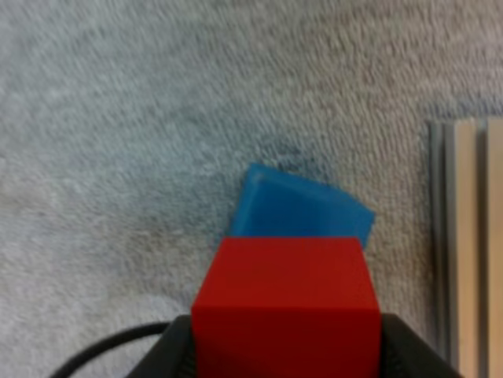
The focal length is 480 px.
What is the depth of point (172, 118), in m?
0.169
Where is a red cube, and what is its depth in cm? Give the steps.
Pixel: (285, 307)
Endpoints: (192, 307), (378, 307)
Size in pixels = 378 - 192 = 186 px
True size: about 3.5 cm
Depth = focal length * true size / size in pixels = 480 * 3.5 / 186 = 9.0 cm
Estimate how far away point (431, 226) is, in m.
0.183
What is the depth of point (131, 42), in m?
0.163
